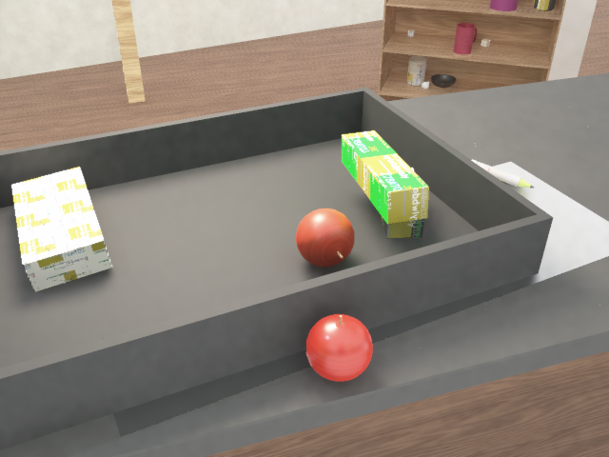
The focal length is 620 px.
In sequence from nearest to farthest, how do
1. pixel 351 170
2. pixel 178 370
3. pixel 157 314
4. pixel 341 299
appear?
pixel 178 370, pixel 341 299, pixel 157 314, pixel 351 170

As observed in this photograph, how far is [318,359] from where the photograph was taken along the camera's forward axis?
1.779 feet

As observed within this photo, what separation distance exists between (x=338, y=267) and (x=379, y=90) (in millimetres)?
2027

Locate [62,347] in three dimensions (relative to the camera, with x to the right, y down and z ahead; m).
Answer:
(-0.231, 0.114, 0.597)

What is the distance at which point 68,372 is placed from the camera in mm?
494

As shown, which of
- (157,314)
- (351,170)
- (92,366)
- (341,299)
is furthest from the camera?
(351,170)

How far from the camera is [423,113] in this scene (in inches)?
41.69

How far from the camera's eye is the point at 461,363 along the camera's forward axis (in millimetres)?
587

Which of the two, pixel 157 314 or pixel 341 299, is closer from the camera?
pixel 341 299

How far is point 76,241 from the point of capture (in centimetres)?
66.7

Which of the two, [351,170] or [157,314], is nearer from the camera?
[157,314]

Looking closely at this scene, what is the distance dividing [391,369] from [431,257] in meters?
0.12

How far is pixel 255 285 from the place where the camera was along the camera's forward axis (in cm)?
67.6

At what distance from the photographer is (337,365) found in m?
0.54

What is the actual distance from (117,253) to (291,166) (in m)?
0.29

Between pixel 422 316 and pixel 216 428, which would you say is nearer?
pixel 216 428

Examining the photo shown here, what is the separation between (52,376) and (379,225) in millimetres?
422

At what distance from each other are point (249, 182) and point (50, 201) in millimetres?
257

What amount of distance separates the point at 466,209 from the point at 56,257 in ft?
1.57

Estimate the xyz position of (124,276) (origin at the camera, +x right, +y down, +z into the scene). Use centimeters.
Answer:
(-19.8, 5.3, 68.7)

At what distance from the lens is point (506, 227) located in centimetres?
64.1

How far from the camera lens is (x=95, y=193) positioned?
0.83 metres

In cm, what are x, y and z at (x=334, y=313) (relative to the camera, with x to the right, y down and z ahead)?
(2.8, 8.0, 59.0)
